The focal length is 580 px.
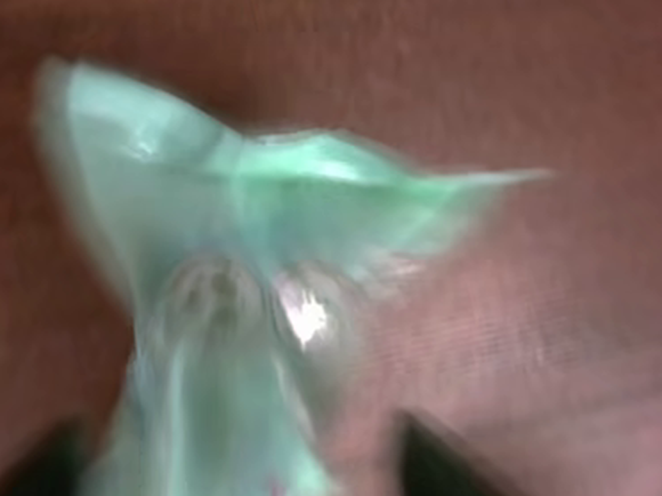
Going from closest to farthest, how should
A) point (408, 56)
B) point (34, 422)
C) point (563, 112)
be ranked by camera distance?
1. point (34, 422)
2. point (408, 56)
3. point (563, 112)

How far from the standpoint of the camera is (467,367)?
0.189 metres

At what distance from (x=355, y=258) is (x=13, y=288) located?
0.092 meters

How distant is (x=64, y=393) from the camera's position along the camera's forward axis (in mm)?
143

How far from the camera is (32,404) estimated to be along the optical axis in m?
0.140

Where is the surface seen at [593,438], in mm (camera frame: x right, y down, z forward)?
(89, 65, 214)

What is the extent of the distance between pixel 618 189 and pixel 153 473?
16.8 centimetres

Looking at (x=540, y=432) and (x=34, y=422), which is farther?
(x=540, y=432)

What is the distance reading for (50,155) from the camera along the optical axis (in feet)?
0.435

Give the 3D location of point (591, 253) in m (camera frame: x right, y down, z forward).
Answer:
(0.083, 0.002, 0.200)

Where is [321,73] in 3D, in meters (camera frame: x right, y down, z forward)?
(-0.003, -0.047, 0.155)

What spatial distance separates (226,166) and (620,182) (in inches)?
5.08

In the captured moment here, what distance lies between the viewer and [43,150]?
5.19 inches

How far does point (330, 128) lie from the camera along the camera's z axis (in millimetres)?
159

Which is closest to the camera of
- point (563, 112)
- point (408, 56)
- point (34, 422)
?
point (34, 422)

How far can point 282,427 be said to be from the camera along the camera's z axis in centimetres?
16.8

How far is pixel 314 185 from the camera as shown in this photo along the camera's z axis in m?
0.159

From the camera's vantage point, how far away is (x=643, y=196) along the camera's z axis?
8.04 inches

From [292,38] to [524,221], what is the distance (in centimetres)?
9.1

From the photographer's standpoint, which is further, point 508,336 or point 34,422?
point 508,336

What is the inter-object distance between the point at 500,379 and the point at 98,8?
0.528ft

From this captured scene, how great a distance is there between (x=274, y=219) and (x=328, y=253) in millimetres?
19

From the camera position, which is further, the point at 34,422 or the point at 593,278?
the point at 593,278
